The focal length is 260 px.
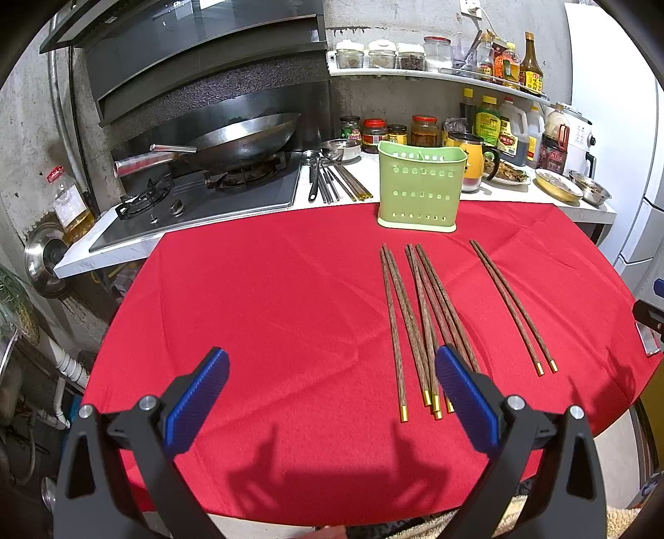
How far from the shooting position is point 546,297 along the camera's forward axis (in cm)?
28.1

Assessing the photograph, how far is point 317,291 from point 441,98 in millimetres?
826

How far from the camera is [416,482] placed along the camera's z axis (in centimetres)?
16.0

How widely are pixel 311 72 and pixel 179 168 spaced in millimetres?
606

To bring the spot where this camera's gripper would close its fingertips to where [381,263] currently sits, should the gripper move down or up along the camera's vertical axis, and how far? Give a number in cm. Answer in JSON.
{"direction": "up", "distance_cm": 5.8}

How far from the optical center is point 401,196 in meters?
0.387

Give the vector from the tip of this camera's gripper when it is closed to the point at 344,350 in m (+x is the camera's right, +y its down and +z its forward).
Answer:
(0.015, 0.042, 0.140)

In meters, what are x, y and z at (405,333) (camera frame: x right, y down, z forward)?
(0.084, 0.061, 0.278)

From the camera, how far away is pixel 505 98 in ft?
1.947

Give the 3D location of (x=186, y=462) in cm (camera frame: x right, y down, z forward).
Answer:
(-14.7, 18.6, 17.9)

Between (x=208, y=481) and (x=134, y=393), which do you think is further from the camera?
(x=134, y=393)

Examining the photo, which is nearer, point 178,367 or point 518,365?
point 518,365

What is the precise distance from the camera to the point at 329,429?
20.8 cm

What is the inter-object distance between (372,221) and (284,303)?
225mm

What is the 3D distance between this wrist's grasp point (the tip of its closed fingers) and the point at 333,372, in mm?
137

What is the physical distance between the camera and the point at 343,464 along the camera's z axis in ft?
0.600

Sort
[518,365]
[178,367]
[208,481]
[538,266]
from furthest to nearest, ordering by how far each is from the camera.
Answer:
1. [538,266]
2. [178,367]
3. [518,365]
4. [208,481]

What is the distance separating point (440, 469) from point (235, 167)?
0.686m

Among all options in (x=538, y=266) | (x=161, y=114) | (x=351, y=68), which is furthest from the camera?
(x=161, y=114)

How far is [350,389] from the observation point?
23.8 cm

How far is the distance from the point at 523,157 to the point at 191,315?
1102 millimetres

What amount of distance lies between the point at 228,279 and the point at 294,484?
0.296 m

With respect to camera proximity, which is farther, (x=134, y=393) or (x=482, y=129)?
(x=482, y=129)

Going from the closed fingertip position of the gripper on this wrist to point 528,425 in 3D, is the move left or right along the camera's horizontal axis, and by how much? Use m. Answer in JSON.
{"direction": "right", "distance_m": 0.060}

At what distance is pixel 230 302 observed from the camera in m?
0.336

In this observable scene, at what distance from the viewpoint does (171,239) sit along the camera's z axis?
0.481 m

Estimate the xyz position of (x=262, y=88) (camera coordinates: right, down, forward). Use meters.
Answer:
(-0.223, -0.624, 0.642)
